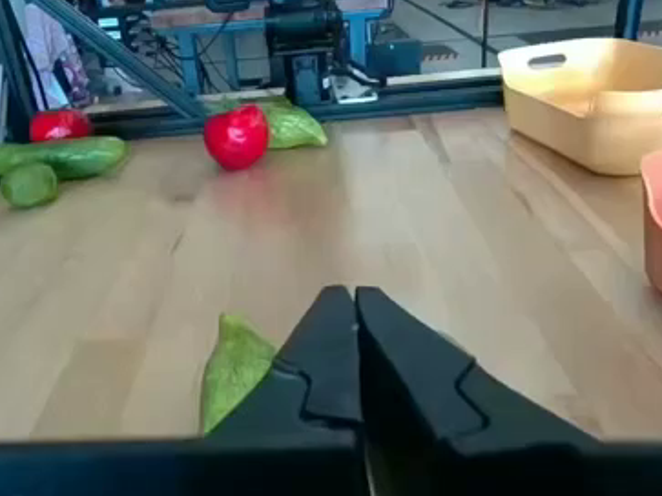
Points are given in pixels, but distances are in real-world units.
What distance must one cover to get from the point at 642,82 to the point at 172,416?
22.31 inches

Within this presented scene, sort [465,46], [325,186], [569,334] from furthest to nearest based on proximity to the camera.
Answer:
[465,46]
[325,186]
[569,334]

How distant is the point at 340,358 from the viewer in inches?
3.04

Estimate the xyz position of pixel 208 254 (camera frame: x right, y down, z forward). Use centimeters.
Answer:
(-9.5, 0.5, 45.4)

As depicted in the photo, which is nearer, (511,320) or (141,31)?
(511,320)

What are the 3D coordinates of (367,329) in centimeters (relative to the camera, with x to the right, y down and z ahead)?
(0.5, 1.2, 8.7)

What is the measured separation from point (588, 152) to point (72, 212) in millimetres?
467

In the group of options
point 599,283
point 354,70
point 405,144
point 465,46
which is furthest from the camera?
point 465,46

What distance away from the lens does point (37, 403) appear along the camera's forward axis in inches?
12.47

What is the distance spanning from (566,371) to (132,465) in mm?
318

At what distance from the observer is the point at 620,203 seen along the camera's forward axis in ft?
1.583

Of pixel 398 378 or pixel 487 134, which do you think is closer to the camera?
pixel 398 378

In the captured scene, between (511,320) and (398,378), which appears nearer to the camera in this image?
(398,378)

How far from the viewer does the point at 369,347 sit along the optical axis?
8.3cm

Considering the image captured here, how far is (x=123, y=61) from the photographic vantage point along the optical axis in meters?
0.694

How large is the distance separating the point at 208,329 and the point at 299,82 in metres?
0.423

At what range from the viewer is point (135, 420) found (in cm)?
30.4

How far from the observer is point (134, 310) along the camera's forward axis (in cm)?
39.2

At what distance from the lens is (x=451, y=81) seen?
76.1cm

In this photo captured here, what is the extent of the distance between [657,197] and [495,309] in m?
0.123

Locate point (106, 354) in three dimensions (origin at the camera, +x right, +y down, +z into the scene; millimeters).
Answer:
(-136, 64, 352)

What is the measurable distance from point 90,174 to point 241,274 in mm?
285

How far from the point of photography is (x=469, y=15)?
455.8cm
